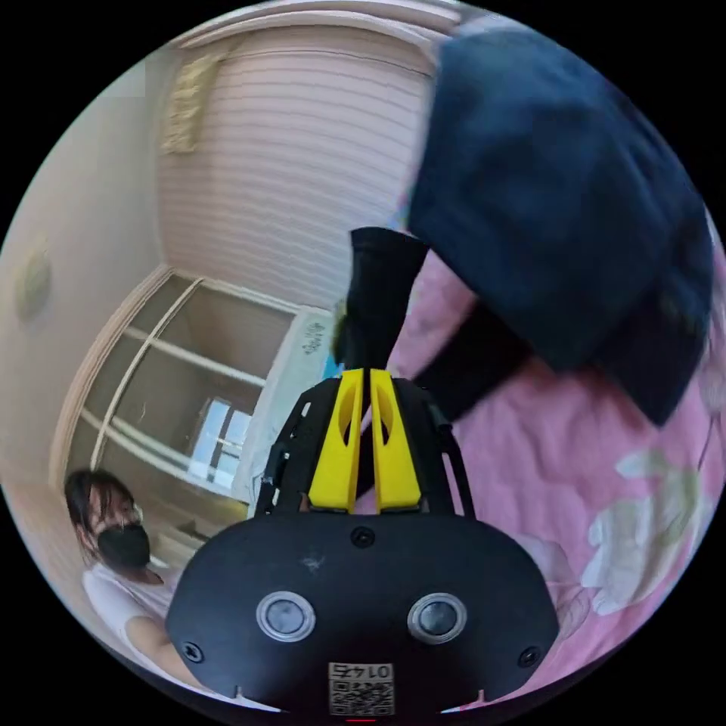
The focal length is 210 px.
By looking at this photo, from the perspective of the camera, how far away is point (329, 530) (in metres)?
0.045

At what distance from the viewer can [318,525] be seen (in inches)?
1.80

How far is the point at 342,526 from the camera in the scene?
0.045m

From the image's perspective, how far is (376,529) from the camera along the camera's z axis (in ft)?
0.147

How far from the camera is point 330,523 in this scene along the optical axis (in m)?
0.046

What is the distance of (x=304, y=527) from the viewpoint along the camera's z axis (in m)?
0.045

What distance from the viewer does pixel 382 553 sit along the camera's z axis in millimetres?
40

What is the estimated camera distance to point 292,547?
0.132 ft
